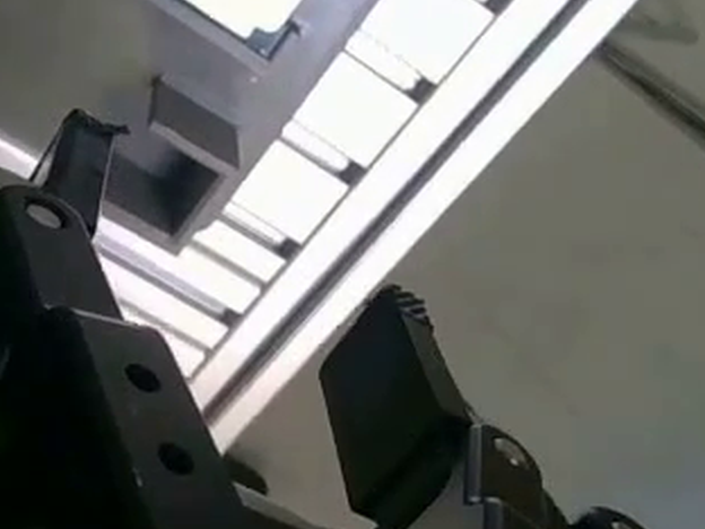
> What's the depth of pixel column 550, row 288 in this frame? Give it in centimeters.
139.9 cm
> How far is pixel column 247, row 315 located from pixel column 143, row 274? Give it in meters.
0.047 m
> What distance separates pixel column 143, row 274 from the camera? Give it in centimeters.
35.0 cm
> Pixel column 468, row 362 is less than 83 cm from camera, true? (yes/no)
No
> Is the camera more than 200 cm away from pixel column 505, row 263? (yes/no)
No
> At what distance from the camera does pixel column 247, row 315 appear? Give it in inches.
14.4 in
